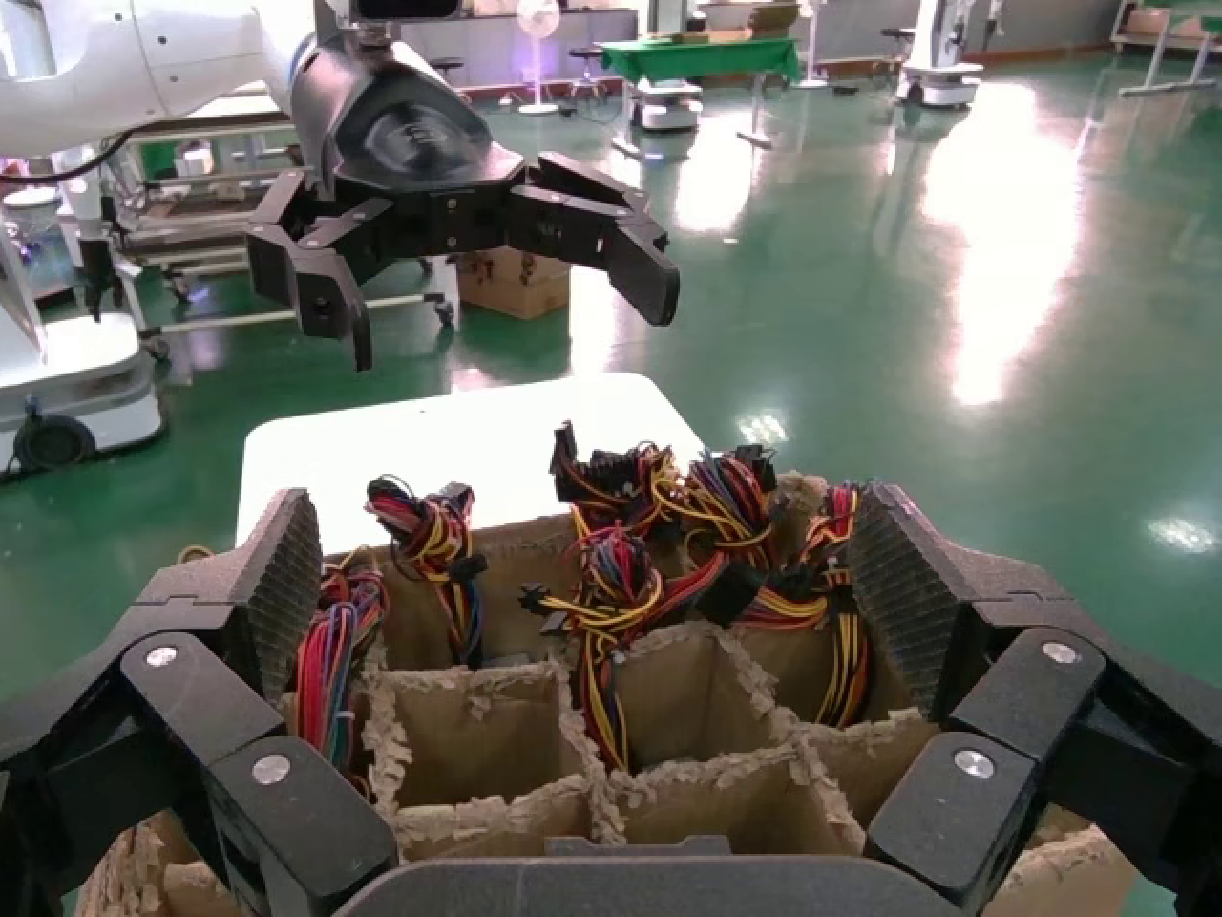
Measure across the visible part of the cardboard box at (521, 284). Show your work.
True size: about 46.2 cm
Opposite edges: (459, 269), (570, 297)
Apparent size = sqrt((570 - 459)^2 + (297 - 269)^2) = 114 px
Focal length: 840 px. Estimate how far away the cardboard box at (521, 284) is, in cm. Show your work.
Distance from the camera = focal length * true size / apparent size = 840 * 46.2 / 114 = 340.4 cm
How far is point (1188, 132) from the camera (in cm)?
537.0
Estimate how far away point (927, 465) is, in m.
2.415
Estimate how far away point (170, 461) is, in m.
2.535
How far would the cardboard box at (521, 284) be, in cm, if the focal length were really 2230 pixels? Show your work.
Distance from the camera = focal length * true size / apparent size = 2230 * 46.2 / 114 = 903.7 cm
